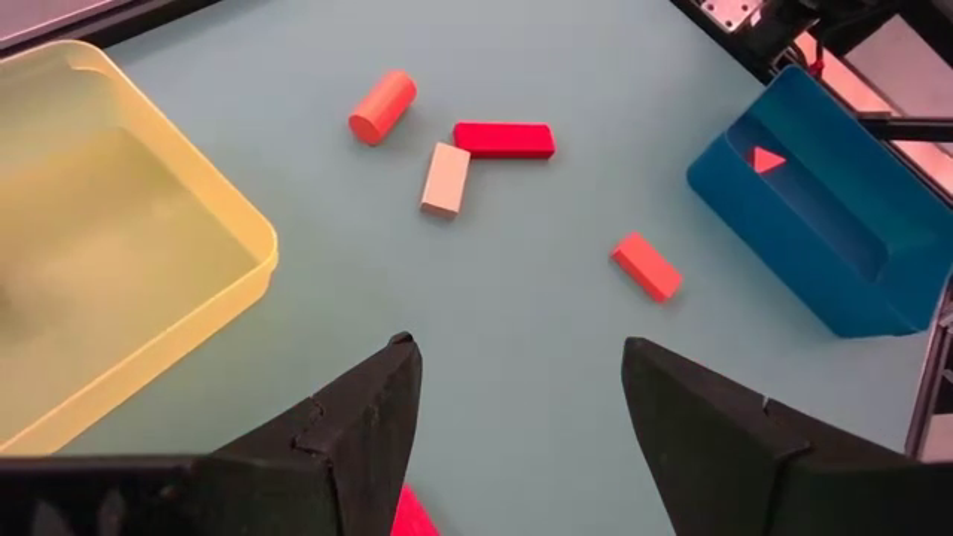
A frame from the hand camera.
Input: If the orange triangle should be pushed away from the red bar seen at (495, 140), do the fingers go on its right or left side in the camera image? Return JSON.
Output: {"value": "left"}
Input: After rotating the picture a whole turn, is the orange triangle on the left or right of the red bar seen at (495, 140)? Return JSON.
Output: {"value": "right"}
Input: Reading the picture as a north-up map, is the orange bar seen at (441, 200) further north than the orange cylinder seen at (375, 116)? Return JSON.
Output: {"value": "no"}
